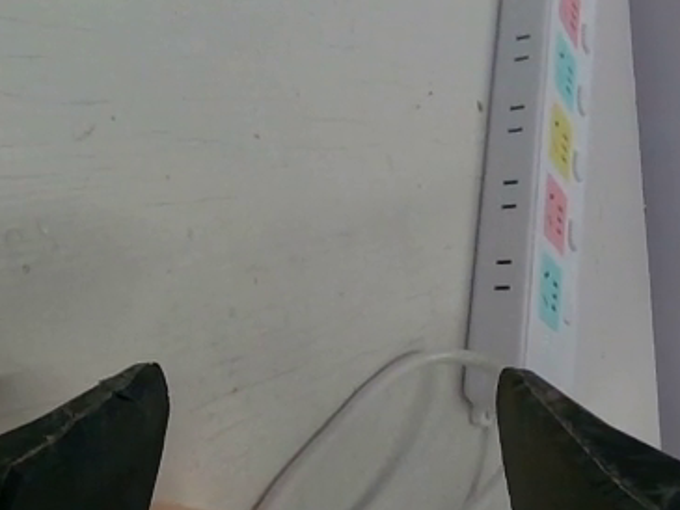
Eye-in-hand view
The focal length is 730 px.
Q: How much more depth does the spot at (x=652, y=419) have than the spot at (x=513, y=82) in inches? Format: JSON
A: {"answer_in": 12.4}
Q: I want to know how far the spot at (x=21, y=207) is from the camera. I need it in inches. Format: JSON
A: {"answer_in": 6.4}
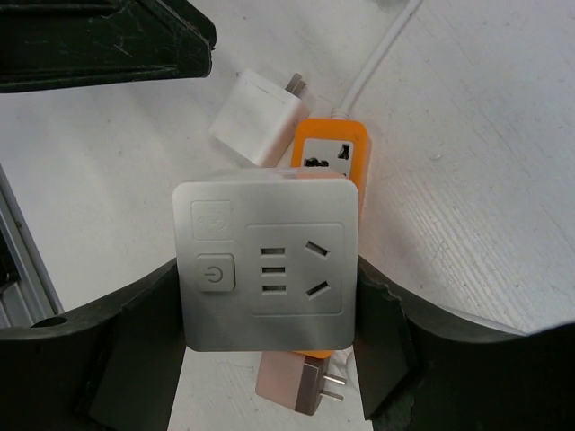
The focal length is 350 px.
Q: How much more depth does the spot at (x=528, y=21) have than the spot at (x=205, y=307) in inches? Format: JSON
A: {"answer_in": 4.4}
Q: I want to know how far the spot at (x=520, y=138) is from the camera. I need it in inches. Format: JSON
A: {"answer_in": 8.9}
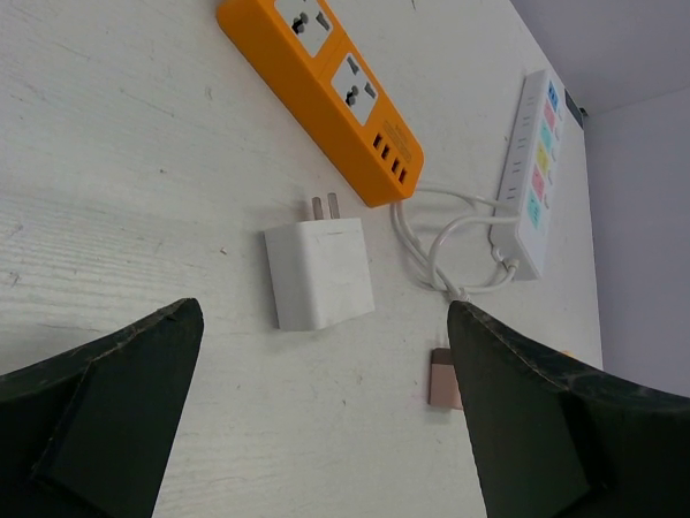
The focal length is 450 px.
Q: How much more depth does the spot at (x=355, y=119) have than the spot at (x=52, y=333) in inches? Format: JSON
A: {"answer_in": 4.0}
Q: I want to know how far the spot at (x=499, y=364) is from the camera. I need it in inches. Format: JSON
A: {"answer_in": 4.0}
